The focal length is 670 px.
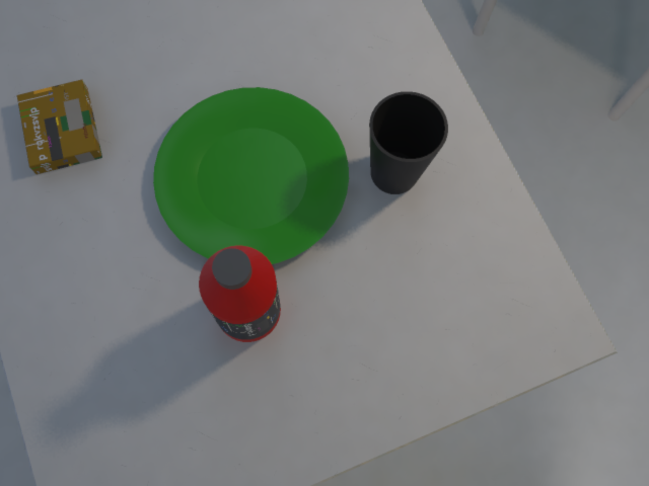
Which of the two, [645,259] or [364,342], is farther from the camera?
[645,259]

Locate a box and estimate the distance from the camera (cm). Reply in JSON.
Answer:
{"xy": [59, 127], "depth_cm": 69.8}

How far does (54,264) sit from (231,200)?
0.631ft

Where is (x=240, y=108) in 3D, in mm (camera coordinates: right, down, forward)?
(-91, -146, 721)

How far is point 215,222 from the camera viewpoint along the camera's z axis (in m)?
0.686

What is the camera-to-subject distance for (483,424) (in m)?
1.357

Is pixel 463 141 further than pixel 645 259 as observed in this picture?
No

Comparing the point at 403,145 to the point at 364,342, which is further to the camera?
the point at 403,145

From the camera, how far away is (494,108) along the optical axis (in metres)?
1.580

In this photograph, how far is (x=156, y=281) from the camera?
2.201 feet

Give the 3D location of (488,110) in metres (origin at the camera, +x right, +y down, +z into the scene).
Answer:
(0.385, -0.312, 1.578)

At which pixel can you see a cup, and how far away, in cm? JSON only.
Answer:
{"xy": [406, 138], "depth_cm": 69.1}

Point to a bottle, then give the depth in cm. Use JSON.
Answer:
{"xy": [240, 293], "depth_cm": 53.0}

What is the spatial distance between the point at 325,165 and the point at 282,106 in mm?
83

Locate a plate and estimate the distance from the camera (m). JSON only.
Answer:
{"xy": [251, 174], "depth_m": 0.706}

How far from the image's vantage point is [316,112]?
0.718 metres

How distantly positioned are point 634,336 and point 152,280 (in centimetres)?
112.9

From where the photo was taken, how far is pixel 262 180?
704 millimetres

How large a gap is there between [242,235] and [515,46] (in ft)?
3.931

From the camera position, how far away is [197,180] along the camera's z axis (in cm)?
70.2

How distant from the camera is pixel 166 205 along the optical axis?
26.83 inches
